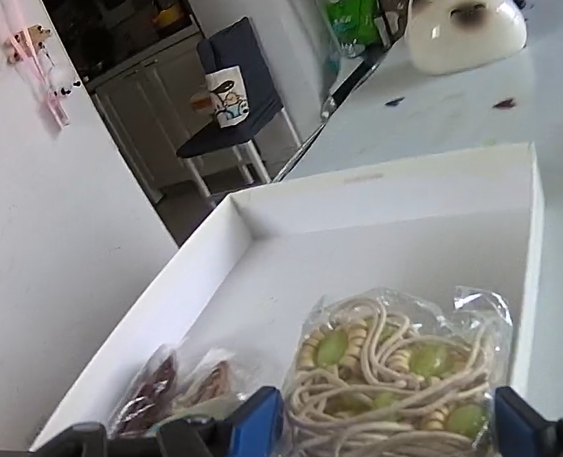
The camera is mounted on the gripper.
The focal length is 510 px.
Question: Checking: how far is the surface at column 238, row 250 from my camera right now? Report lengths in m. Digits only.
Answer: 0.460

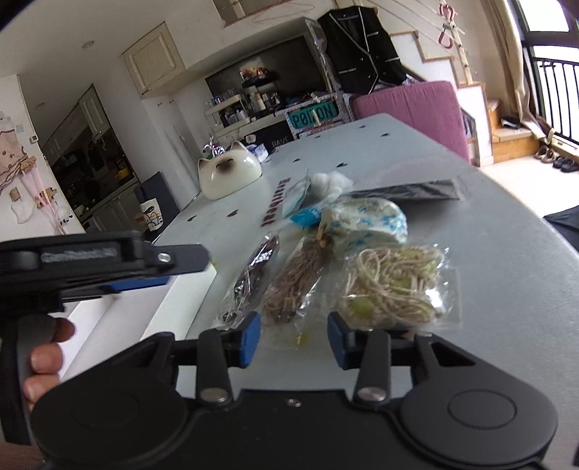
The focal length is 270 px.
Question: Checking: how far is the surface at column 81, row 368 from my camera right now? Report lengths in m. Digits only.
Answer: 0.261

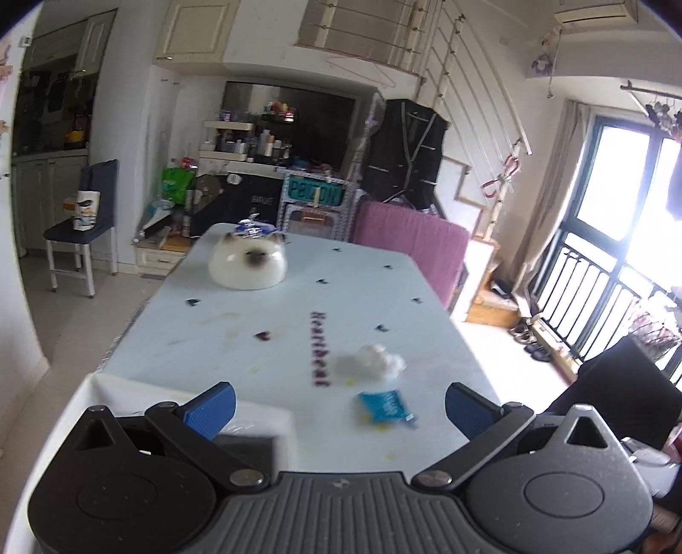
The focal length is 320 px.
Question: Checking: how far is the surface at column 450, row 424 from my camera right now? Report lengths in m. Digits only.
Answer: 0.458

